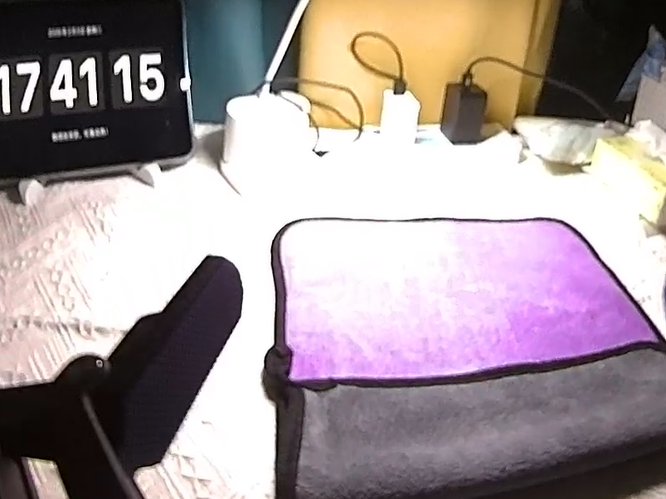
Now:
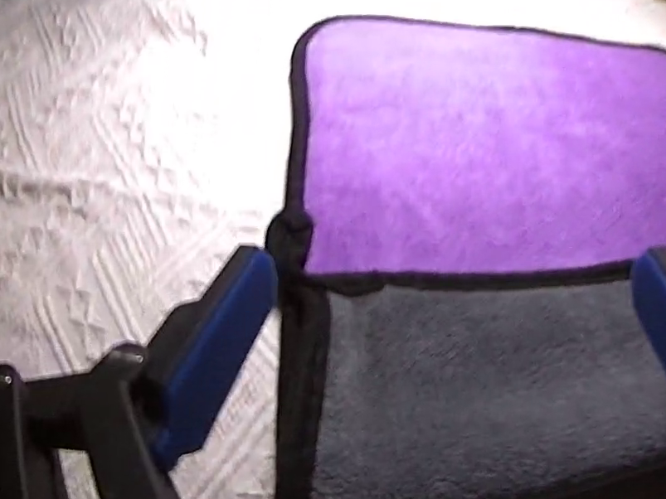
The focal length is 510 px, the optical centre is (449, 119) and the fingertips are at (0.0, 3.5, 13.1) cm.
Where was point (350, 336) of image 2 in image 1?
[317, 412]
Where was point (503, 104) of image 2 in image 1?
[417, 274]
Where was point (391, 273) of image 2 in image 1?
[341, 379]
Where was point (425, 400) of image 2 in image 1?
[362, 445]
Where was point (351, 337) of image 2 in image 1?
[317, 413]
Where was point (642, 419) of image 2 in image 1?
[498, 454]
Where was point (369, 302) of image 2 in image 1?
[328, 394]
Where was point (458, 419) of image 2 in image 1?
[381, 453]
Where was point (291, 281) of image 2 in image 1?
[281, 384]
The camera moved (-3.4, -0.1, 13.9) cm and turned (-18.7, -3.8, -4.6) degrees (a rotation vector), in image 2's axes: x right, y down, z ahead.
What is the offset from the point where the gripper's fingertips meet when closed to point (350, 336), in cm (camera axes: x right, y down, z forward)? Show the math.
Match in image 1: (317, 412)
Lens distortion: too large to triangulate
Depth ≈ 16.4 cm
Right of the camera ≈ -3.4 cm
Down from the camera ≈ 7.6 cm
Offset = (right, down, depth) - fingertips = (-3.4, 7.6, 16.4) - (0.0, 3.5, 13.1) = (-3.4, 4.1, 3.3) cm
Would closing now pinch that exact spot? no
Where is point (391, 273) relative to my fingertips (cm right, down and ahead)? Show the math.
Match in image 1: (341, 379)
Lens distortion: too large to triangulate
Depth ≈ 19.1 cm
Right of the camera ≈ -2.3 cm
Down from the camera ≈ 6.0 cm
Offset = (right, down, depth) - fingertips = (-2.3, 6.0, 19.1) - (0.0, 3.5, 13.1) = (-2.3, 2.5, 6.0) cm
Would closing now pinch that exact spot? no
